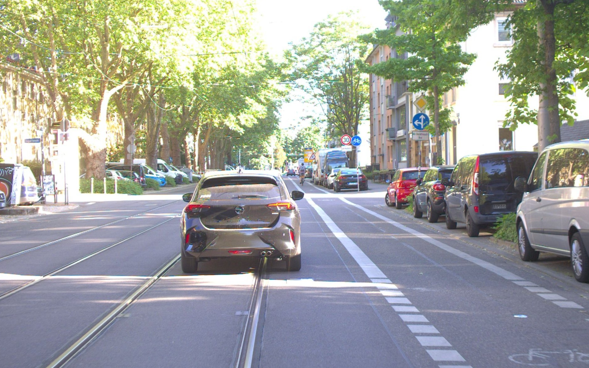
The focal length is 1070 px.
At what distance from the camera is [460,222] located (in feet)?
85.0

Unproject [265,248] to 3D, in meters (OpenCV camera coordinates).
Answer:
(-0.39, 0.85, 14.22)

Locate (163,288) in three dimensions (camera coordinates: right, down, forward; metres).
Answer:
(-1.64, 1.30, 13.37)

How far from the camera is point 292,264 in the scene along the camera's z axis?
1476 centimetres

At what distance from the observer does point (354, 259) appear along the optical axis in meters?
17.2

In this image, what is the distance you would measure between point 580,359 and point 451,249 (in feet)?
36.7

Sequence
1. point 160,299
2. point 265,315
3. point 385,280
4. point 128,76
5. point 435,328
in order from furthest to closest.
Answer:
point 128,76, point 385,280, point 160,299, point 265,315, point 435,328

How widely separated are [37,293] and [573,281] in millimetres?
7076

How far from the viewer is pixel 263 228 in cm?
1432

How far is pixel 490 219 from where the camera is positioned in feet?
74.0

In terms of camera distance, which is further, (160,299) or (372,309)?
(160,299)

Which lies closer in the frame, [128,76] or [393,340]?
[393,340]

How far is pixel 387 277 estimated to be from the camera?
47.9ft

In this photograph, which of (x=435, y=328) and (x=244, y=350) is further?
(x=435, y=328)

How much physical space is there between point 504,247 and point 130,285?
28.9ft

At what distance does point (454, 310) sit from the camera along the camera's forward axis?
11.5m

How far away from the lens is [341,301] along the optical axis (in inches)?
469

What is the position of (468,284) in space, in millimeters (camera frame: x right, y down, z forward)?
(2266, 1299, 13953)

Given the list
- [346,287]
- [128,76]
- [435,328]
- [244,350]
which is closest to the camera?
[244,350]

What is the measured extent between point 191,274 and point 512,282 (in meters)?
4.32

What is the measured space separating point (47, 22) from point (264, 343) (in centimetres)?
6182

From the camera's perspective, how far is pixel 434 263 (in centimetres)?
1691

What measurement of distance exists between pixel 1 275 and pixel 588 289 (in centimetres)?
816
